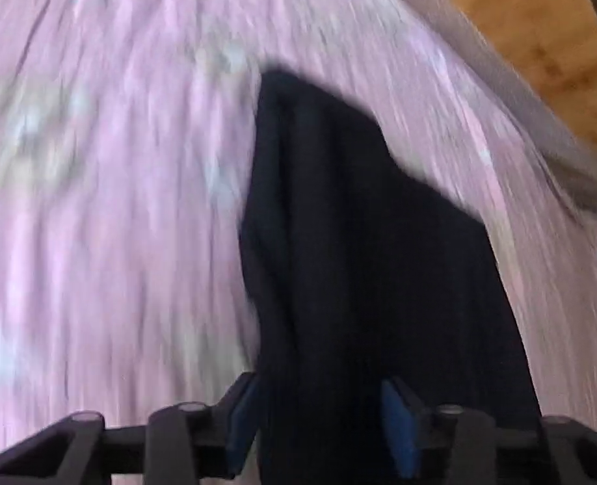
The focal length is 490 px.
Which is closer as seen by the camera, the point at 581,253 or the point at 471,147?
the point at 471,147

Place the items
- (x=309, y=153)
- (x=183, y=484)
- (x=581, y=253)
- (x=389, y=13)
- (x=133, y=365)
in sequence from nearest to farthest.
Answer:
(x=183, y=484) < (x=133, y=365) < (x=309, y=153) < (x=389, y=13) < (x=581, y=253)

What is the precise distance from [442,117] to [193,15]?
30.0cm

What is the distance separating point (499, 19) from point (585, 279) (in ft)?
1.636

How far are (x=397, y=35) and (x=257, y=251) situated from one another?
35.3 centimetres

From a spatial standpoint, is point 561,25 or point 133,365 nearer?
point 133,365

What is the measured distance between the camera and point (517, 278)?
1.565 ft

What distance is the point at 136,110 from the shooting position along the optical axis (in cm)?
21.0

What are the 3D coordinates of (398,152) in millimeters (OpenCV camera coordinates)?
(80, -73, 375)

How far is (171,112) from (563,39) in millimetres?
556

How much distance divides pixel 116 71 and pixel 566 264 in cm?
69.6

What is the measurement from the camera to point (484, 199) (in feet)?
1.584

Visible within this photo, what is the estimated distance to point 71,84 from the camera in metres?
0.188

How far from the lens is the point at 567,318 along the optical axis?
1.919 ft

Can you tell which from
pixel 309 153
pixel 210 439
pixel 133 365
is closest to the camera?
pixel 210 439

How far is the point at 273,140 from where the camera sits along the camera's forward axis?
254 millimetres

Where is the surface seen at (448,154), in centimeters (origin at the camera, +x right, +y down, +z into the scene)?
(14.7, -8.8, 45.3)

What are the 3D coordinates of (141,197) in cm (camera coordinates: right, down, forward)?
(-6.7, -2.0, 19.7)

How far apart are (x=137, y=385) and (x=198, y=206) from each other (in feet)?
0.285

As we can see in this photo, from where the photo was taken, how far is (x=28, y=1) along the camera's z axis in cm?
18.1

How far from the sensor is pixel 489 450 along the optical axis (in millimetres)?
75

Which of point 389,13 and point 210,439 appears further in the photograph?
point 389,13

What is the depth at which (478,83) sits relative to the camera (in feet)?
1.939
